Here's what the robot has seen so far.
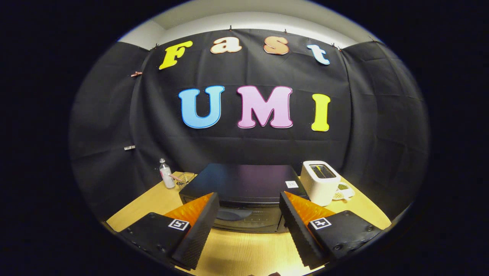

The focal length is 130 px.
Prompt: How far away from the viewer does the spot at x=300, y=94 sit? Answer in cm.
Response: The z-distance from the camera to the spot at x=300, y=94 is 73.5 cm.

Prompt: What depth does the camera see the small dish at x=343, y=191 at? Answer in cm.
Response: The depth at the small dish at x=343, y=191 is 41.7 cm.

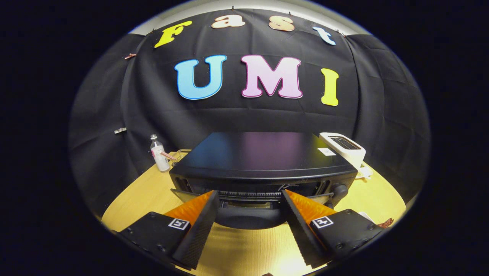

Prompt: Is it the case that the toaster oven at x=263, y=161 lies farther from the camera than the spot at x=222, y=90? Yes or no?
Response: no

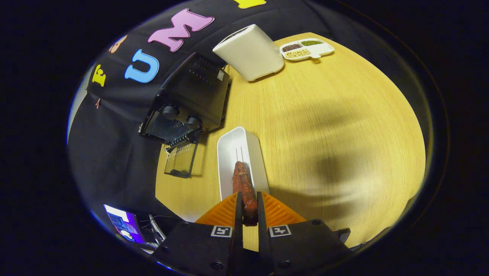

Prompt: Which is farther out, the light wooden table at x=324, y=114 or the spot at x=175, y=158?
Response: Of the light wooden table at x=324, y=114 and the spot at x=175, y=158, the more remote from the camera is the spot at x=175, y=158.

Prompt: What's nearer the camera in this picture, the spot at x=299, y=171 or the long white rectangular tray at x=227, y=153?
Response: Of the spot at x=299, y=171 and the long white rectangular tray at x=227, y=153, the camera is closer to the spot at x=299, y=171.

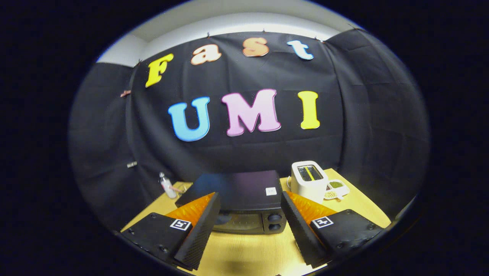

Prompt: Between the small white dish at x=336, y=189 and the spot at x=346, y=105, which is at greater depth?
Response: Out of the small white dish at x=336, y=189 and the spot at x=346, y=105, the one further from the camera is the spot at x=346, y=105.

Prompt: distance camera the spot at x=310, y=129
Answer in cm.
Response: From where the picture was taken, the spot at x=310, y=129 is about 83.5 cm away.

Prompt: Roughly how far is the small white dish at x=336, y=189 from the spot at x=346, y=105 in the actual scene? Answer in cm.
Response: The segment joining the small white dish at x=336, y=189 and the spot at x=346, y=105 has a length of 77.0 cm.

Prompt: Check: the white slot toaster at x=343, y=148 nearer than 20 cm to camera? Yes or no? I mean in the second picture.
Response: no

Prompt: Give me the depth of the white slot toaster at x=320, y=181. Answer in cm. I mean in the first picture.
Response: The white slot toaster at x=320, y=181 appears at a camera distance of 35.3 cm.

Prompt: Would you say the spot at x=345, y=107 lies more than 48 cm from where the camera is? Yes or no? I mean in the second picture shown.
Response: yes

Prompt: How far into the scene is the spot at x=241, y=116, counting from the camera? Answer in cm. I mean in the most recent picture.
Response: The range from the camera to the spot at x=241, y=116 is 82.1 cm.

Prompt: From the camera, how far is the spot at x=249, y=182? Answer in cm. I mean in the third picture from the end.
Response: By my estimate, the spot at x=249, y=182 is 15.7 cm from the camera.

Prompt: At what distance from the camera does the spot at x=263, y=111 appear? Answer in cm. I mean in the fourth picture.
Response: The z-distance from the camera to the spot at x=263, y=111 is 81.4 cm.

